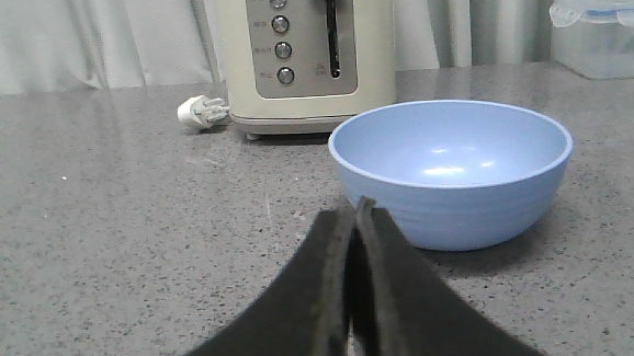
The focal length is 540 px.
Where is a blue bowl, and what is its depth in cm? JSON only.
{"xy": [466, 172], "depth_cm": 35.4}
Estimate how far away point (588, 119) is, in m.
0.476
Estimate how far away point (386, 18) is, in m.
0.435
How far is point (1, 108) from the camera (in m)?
0.635
